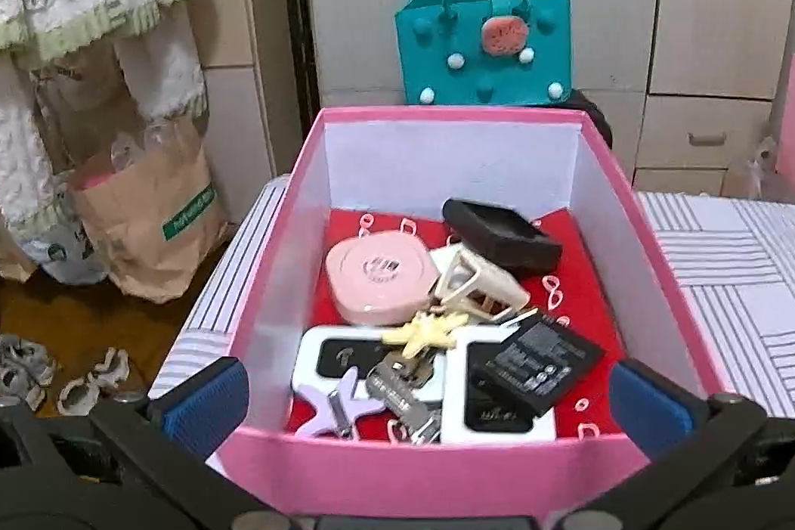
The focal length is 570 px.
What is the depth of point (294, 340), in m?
0.334
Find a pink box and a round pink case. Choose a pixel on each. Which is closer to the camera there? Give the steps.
Pink box: pixel (535, 161), depth: about 44.3 cm
Round pink case: pixel (384, 274), depth: about 38.1 cm
Depths: 38.1 < 44.3
Answer: round pink case
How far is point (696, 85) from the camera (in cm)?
114.5
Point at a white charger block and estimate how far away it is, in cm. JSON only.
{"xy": [455, 431], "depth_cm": 27.8}
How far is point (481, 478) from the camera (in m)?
0.194
